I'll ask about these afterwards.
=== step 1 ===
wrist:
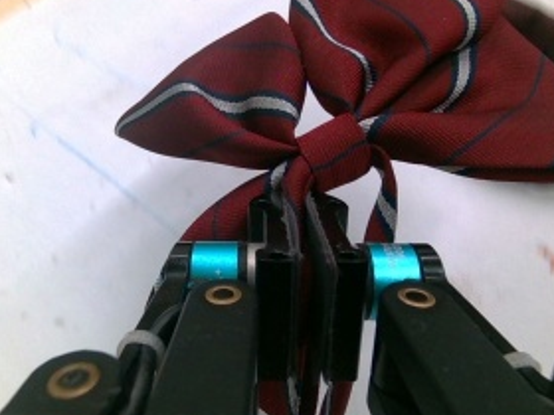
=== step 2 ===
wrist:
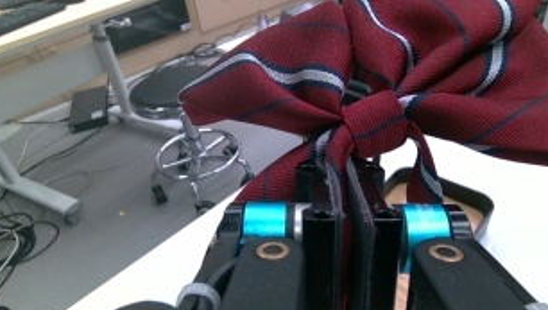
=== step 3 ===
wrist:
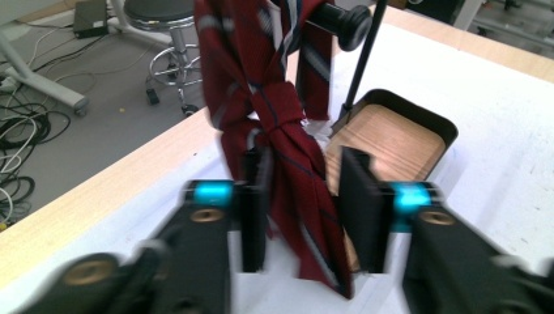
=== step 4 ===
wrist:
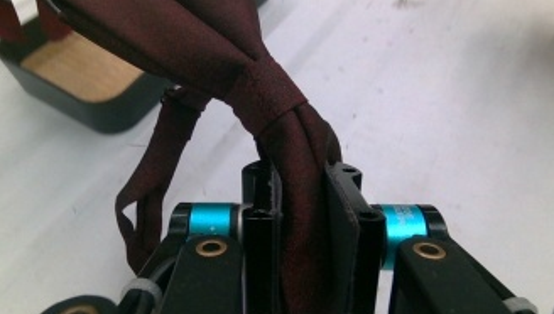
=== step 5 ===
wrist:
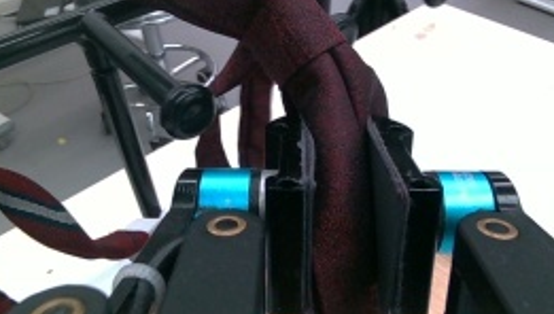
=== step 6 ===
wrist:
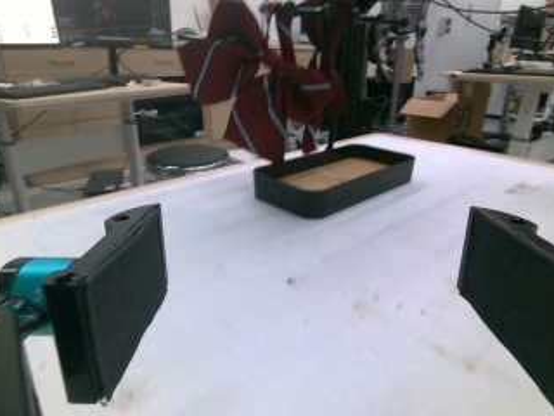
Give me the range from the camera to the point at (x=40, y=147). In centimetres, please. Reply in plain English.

It's roughly 162.6cm from the lens.

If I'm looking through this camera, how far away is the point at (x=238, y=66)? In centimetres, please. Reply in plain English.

About 34.1cm from the camera.

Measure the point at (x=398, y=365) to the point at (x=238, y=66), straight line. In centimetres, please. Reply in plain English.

Looks like 27.4cm.

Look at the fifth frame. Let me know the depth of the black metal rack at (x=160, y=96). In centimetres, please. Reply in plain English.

Looks like 9.8cm.

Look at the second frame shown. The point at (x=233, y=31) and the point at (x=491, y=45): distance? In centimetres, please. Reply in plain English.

Somewhere around 305.8cm.

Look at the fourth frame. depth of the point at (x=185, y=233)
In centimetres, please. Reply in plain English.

Roughly 8.1cm.

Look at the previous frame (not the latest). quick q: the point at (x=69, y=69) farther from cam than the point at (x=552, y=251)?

yes

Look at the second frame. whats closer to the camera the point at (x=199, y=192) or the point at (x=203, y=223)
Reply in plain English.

That would be the point at (x=203, y=223).

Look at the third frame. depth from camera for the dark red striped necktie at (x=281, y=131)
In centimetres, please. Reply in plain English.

Depth: 10.5cm.

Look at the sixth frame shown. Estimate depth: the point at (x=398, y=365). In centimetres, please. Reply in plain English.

I'd say 19.7cm.

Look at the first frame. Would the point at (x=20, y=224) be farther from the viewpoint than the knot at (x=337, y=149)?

yes

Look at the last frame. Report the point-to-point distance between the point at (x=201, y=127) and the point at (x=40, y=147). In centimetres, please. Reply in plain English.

roughly 149.8cm

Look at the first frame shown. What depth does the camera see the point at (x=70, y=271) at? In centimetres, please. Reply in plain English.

The depth is 18.6cm.

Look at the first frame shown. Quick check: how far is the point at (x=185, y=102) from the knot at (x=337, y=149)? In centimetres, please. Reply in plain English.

~3.5cm

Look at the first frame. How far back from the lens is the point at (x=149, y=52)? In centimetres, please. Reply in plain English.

The depth is 26.8cm.

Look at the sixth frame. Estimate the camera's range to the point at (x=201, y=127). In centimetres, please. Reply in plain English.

It's 300.9cm away.

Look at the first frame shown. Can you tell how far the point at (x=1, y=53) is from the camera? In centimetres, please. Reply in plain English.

About 27.1cm.

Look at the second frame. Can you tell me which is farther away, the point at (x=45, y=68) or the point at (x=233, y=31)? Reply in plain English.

The point at (x=233, y=31), I'd say.

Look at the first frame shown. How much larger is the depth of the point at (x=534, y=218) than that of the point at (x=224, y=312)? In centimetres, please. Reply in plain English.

Depth difference is 13.0cm.

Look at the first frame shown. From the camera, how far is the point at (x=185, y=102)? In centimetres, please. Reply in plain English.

It's about 9.3cm away.

